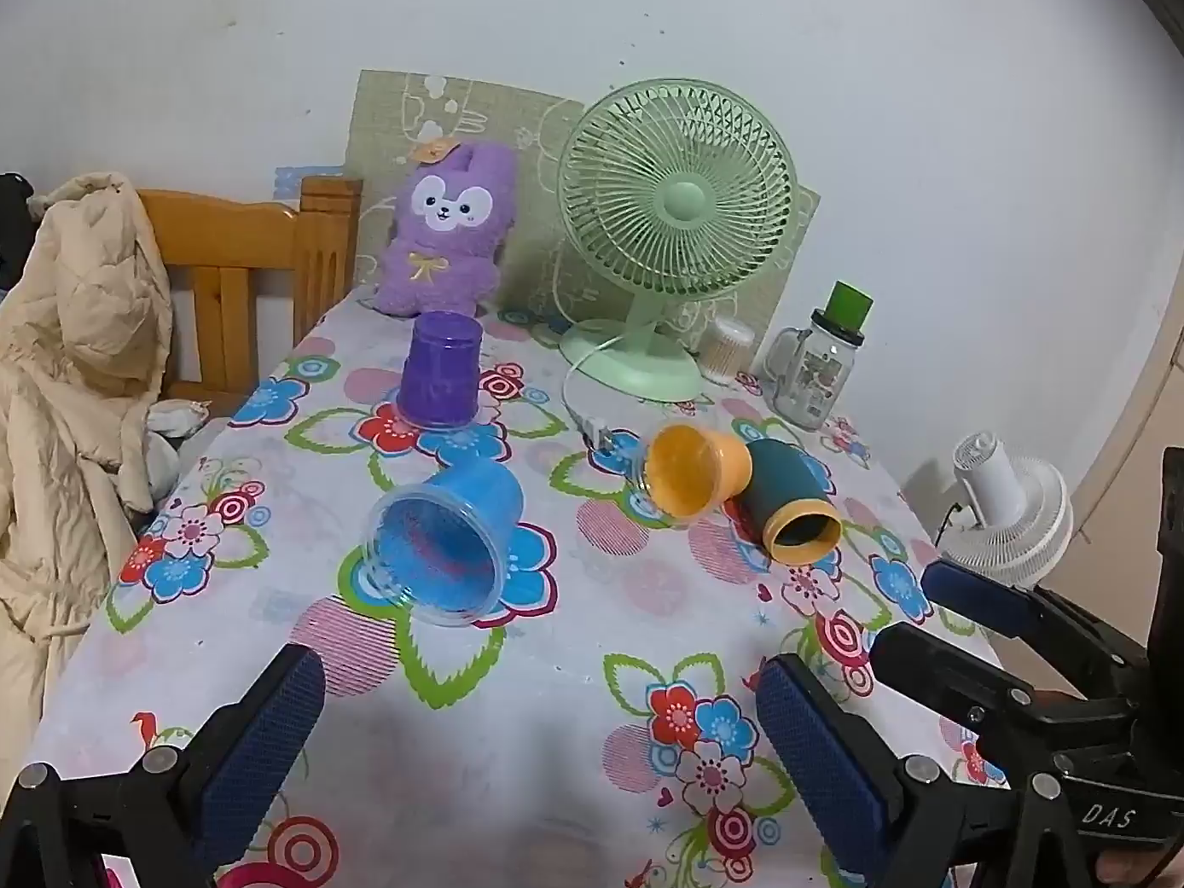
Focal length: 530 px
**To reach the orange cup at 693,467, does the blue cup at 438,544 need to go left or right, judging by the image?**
Right.

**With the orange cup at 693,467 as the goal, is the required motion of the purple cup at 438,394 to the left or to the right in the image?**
Right.

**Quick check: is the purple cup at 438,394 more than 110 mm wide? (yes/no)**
No.

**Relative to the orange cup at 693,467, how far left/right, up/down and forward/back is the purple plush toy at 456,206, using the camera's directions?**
Left: 203 mm, up: 291 mm and forward: 114 mm.

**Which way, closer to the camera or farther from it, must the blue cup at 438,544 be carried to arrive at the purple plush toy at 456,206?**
Farther.

